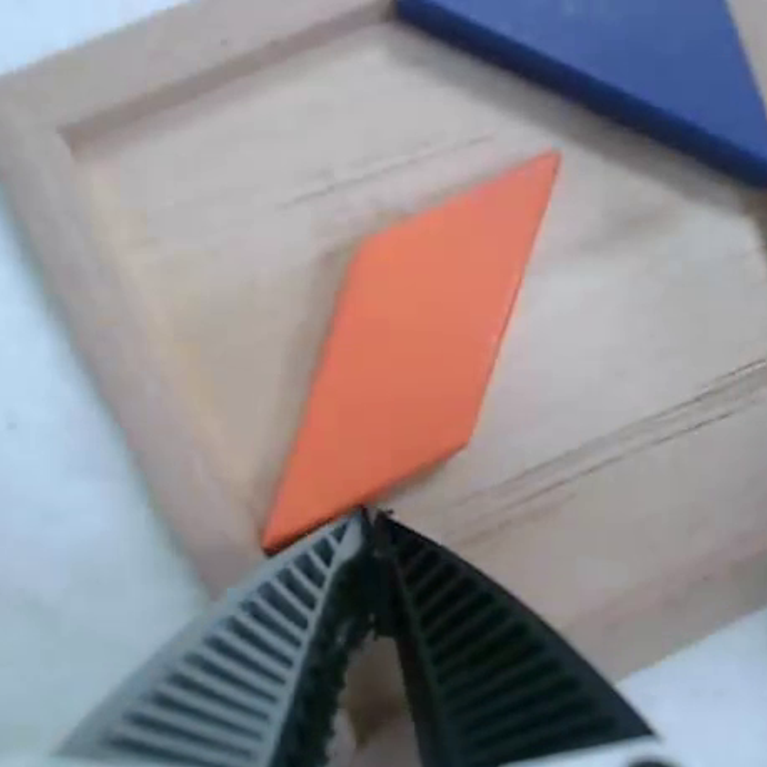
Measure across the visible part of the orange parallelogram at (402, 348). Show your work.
Actual size ≈ 2.9 cm
Opposite edges: (331, 325), (489, 378)
Size in pixels = √((489 - 331)² + (378 - 325)²) = 167 px
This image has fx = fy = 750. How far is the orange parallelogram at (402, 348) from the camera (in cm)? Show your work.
Depth = focal length × actual size / size in pixels = 750 × 2.9 / 167 = 13.0 cm
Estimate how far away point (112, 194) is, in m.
0.129
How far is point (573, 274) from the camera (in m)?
0.137
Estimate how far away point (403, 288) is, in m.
0.130
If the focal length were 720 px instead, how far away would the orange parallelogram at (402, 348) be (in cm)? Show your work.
Depth = focal length × actual size / size in pixels = 720 × 2.9 / 167 = 12.5 cm
